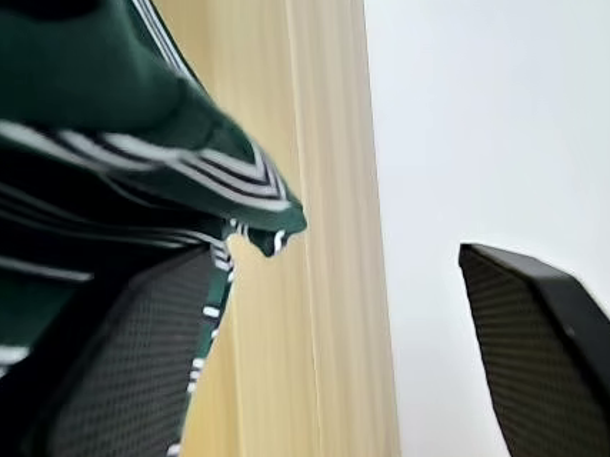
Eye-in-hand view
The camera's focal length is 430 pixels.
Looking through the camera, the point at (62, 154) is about 0.08 m away.
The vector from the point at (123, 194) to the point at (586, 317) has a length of 0.09 m.
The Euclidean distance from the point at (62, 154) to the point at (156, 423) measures 0.05 m.
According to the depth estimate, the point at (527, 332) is 0.07 m from the camera.
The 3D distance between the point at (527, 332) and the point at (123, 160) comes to 0.08 m.
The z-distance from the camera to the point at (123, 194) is 0.09 m.
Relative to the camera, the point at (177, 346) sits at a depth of 0.08 m.
